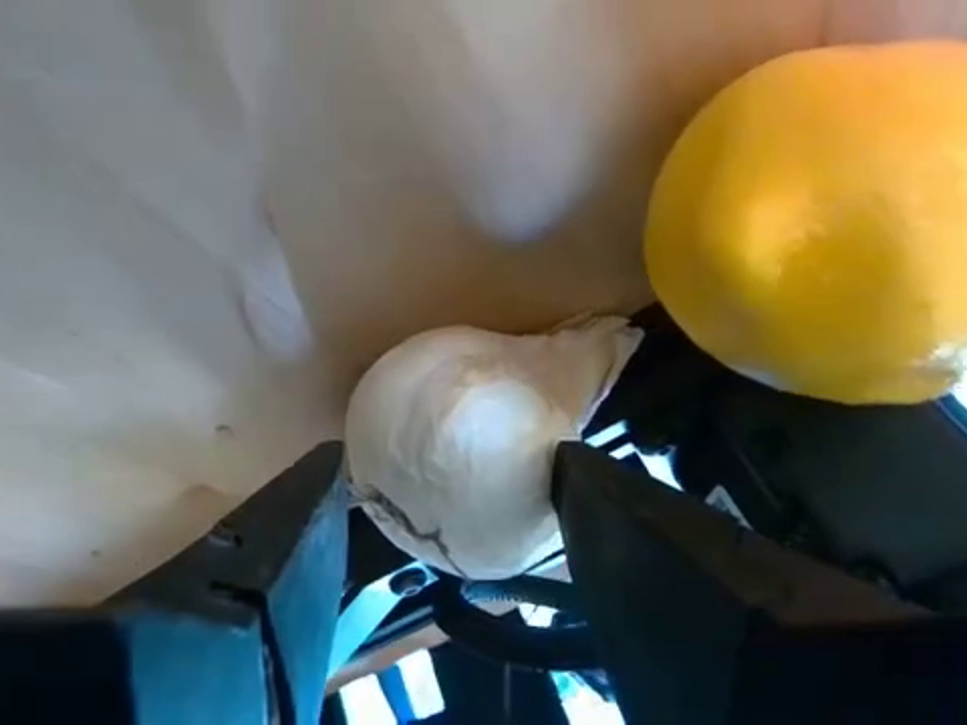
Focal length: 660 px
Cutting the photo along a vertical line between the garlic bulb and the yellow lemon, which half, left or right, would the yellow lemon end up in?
Right

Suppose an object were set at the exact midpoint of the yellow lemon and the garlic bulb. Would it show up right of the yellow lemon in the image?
No

